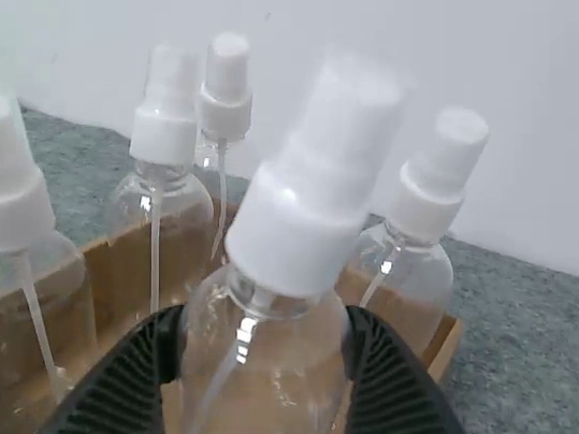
The straight-line distance between point [493, 283] and the bottle near [264, 381] is 387mm.
The nearer to the camera, of point [493, 283] and the bottle near [264, 381], is the bottle near [264, 381].
The straight-line distance between point [558, 30] and point [479, 34] is 55mm.
The distance between the camera and point [370, 433] comes out to 86mm.
Straight-line distance, point [256, 331] to point [110, 140]: 510mm.
Point [110, 140] is more remote from the camera than point [558, 30] by 188mm.
In camera coordinates, point [479, 34] has a depth of 390mm.
A string stretched from point [370, 433] to point [51, 9] would measure 538mm.
